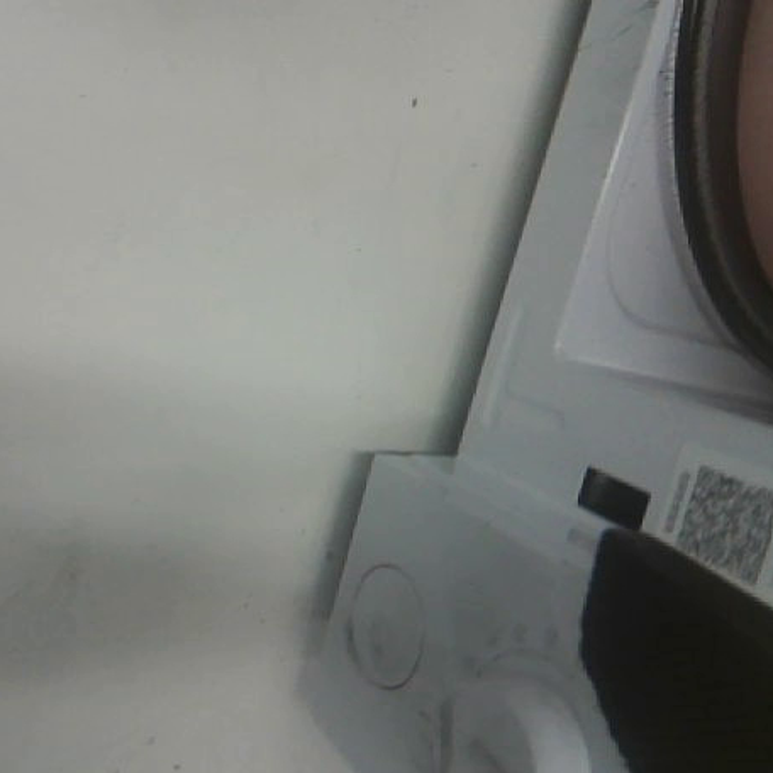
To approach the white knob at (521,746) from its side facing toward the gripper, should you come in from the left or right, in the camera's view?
Left
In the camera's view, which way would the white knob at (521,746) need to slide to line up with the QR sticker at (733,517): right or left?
Right
